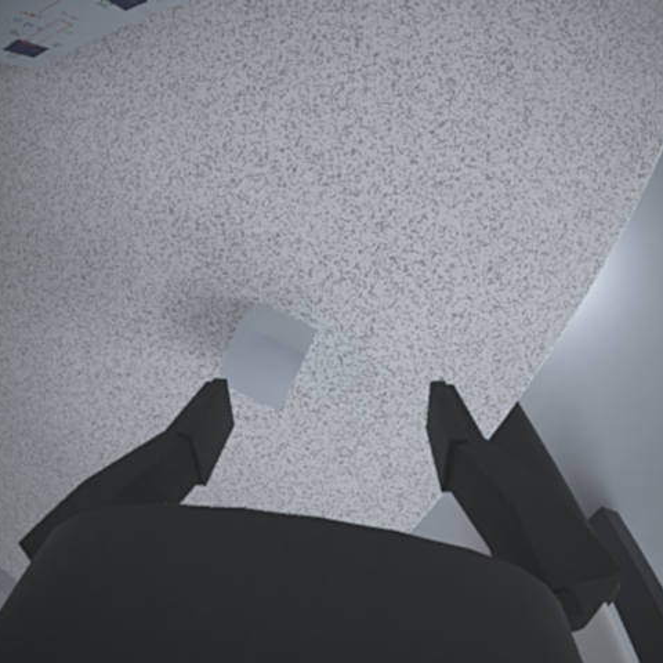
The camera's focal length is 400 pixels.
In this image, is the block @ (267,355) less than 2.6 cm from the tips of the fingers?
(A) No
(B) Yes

A

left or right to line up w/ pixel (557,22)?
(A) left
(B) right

B

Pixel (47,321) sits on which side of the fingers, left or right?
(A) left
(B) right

A

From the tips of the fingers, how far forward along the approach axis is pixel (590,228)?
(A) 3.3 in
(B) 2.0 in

B

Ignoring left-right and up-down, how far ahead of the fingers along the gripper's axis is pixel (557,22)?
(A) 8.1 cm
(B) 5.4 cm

B

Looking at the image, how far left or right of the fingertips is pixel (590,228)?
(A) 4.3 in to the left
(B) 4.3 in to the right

B

